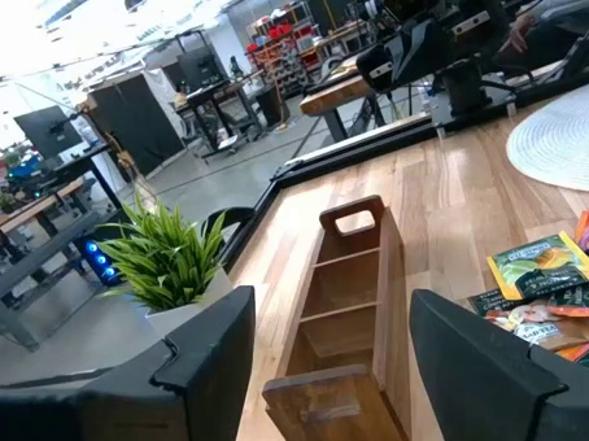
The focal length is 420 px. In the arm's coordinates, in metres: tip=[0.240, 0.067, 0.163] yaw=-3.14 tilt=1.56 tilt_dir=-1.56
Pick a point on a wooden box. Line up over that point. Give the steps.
Wooden box: pixel (335, 394)
Going straight down, the gripper lands: below the picture
Error right in the picture ≈ -0.044 m
Error up in the picture ≈ 0.104 m
Picture right, in the arm's axes = (cos(yaw), sin(yaw)) = (cos(-3.14), sin(-3.14)) = (-1.000, -0.002)
Picture up, in the arm's axes = (-sin(yaw), cos(yaw)) = (0.002, -1.000)
Move = error right × picture right + error up × picture up = -0.044 × (-1.000, -0.002) + 0.104 × (0.002, -1.000) = (0.044, -0.104) m
Target = tip + move = (0.240, 0.067) + (0.044, -0.104) = (0.284, -0.037) m
Distance to move = √(0.044² + (-0.104)²) = 0.113 m
Lined up already (within 0.02 m)? 0.113 ≥ 0.02, so no
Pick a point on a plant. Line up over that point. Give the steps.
Plant: pixel (165, 260)
Going straight down, the gripper lands: below the picture
Error right in the picture ≈ -0.170 m
Error up in the picture ≈ 0.257 m
Picture right, in the arm's axes = (cos(yaw), sin(yaw)) = (cos(-3.14), sin(-3.14)) = (-1.000, -0.002)
Picture up, in the arm's axes = (-sin(yaw), cos(yaw)) = (0.002, -1.000)
Move = error right × picture right + error up × picture up = -0.170 × (-1.000, -0.002) + 0.257 × (0.002, -1.000) = (0.171, -0.257) m
Target = tip + move = (0.240, 0.067) + (0.171, -0.257) = (0.411, -0.190) m
Distance to move = √(0.171² + (-0.257)²) = 0.309 m
Lined up already (within 0.02 m)? 0.309 ≥ 0.02, so no
